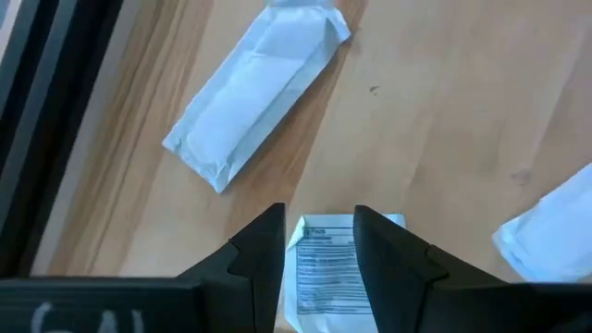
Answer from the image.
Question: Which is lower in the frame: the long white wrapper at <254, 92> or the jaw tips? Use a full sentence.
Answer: In the frame, the jaw tips appear lower than the long white wrapper at <254, 92>.

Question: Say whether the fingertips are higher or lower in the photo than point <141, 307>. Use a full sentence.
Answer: In the photo, the fingertips appear higher than point <141, 307>.

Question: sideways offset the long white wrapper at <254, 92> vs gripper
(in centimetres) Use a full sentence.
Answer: The lateral move that lines the hand up with the long white wrapper at <254, 92> is 2.7 cm to the left.

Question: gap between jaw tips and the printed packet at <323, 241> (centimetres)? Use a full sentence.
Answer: Measured at the fingertips, my distance to the printed packet at <323, 241> is 1.7 cm.

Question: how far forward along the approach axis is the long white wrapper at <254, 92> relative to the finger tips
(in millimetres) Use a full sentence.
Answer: The gripper's remaining advance to be level with the long white wrapper at <254, 92> is 26 mm.

